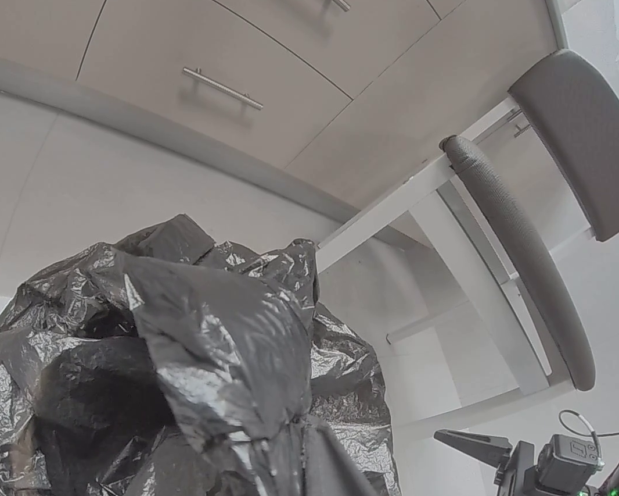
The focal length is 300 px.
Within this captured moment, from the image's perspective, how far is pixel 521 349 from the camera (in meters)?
0.321

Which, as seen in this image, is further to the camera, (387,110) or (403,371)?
(403,371)

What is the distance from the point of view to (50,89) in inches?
15.60

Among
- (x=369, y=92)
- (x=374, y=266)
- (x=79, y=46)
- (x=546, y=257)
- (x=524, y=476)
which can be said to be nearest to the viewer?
(x=524, y=476)

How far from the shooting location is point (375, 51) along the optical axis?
47.7 centimetres

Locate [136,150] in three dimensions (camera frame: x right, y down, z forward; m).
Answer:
(-0.350, -0.202, 0.544)

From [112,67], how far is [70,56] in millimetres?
72

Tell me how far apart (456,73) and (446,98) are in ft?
0.209

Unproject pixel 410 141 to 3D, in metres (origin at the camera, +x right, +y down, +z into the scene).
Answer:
(0.243, -0.257, 0.688)

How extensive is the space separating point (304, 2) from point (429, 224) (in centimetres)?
37.7

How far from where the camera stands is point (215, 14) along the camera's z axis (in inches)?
14.47

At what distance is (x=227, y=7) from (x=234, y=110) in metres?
0.186

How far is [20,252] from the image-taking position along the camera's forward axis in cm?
30.5

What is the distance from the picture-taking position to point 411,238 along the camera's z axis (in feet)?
3.518

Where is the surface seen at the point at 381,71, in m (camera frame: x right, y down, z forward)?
(0.137, -0.332, 0.516)

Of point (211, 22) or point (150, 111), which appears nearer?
point (211, 22)

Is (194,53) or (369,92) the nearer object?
(194,53)

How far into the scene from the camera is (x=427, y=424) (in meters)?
0.429

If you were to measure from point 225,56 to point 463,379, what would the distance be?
3.910 ft

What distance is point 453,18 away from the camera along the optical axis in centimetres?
43.3

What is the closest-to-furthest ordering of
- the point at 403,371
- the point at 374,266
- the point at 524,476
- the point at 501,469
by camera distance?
the point at 524,476 → the point at 501,469 → the point at 403,371 → the point at 374,266

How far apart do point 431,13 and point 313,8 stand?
0.208 metres

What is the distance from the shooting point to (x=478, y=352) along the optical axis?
3.193 feet
